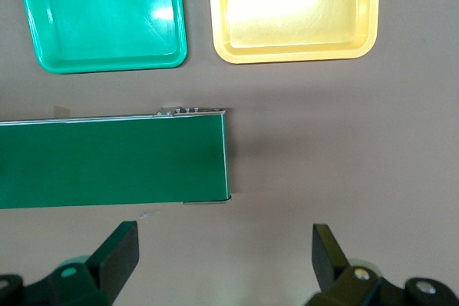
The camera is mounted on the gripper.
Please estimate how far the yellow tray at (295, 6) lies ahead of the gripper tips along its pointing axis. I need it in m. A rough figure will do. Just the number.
0.36
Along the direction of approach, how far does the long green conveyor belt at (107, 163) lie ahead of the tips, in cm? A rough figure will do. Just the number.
32
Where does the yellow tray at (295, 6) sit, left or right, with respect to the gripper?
right
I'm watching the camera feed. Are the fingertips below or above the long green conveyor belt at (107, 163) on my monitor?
below
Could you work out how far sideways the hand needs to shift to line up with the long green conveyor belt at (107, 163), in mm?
left by 218
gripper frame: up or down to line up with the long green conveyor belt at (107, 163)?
down
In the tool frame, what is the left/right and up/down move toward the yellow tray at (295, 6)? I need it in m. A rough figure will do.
right by 0.09; up by 0.21
